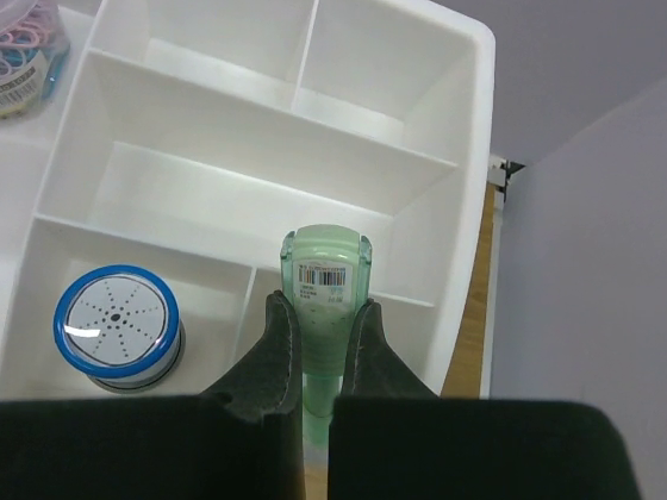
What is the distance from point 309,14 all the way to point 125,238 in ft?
0.347

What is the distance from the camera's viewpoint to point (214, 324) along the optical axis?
0.166 metres

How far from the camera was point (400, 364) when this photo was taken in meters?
0.092

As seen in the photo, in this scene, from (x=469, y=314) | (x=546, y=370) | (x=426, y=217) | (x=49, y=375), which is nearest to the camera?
(x=49, y=375)

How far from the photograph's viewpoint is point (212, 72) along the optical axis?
0.208 meters

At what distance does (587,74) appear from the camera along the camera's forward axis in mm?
377

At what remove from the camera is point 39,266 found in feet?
0.448

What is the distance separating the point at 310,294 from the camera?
12.5 cm

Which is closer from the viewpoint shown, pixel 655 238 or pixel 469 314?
pixel 655 238

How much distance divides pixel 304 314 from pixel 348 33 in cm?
11.4

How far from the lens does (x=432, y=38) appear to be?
0.174m

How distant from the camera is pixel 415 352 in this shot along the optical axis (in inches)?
6.38

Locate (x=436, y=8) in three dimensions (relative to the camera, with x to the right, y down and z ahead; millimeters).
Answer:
(39, -90, 173)

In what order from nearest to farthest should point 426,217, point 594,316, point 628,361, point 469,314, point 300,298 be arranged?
1. point 300,298
2. point 426,217
3. point 628,361
4. point 594,316
5. point 469,314

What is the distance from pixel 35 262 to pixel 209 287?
0.171 feet

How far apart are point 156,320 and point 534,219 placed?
0.448m

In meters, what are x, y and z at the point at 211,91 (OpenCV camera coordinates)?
(-0.039, -0.051, 0.150)

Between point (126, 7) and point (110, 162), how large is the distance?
0.056m

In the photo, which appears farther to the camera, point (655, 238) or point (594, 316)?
point (594, 316)

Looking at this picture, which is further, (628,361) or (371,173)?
(628,361)

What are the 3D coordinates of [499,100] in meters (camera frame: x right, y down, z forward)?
(0.154, -0.139, 0.426)

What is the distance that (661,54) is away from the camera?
1.128 ft

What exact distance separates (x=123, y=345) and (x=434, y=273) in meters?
0.102
